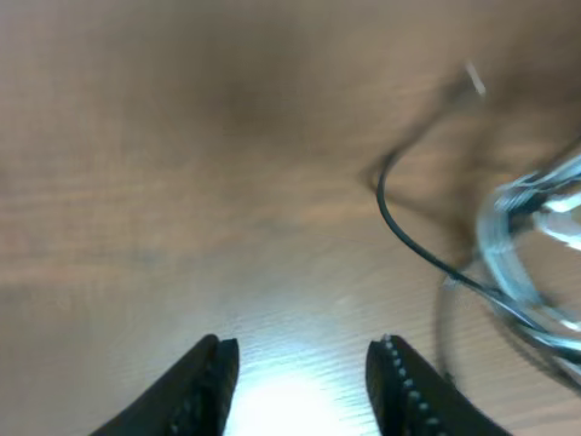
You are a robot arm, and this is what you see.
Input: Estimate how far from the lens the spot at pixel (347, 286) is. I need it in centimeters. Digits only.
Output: 27.8
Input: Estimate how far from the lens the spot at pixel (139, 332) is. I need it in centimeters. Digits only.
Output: 26.3
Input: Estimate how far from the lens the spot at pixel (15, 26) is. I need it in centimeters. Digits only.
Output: 27.3
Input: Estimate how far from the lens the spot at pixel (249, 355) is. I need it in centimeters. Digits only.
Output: 26.8
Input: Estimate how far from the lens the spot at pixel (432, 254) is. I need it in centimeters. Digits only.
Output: 28.6
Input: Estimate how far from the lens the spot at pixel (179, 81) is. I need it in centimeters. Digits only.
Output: 28.0
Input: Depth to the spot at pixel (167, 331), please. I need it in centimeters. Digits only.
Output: 26.4
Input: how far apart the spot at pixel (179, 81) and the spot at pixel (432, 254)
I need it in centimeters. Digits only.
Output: 22.1
